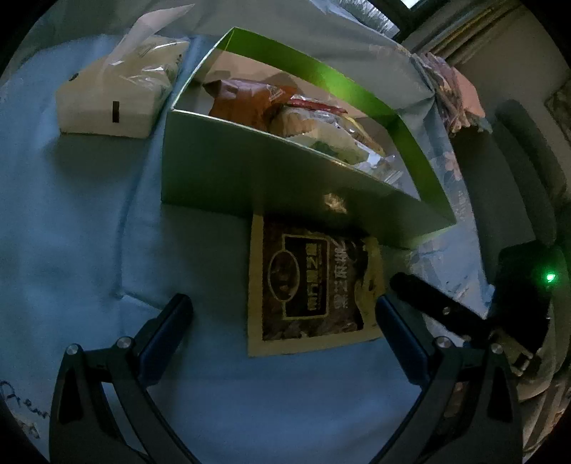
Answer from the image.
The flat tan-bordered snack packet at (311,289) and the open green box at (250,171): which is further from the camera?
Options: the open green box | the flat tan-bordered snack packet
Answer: the flat tan-bordered snack packet
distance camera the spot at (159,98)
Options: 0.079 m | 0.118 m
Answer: 0.118 m
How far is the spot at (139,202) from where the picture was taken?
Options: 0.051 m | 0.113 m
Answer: 0.113 m
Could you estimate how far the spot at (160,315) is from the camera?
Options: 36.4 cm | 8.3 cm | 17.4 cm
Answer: 8.3 cm
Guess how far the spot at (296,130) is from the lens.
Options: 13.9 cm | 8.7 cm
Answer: 13.9 cm
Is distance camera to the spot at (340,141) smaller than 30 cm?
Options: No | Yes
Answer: Yes
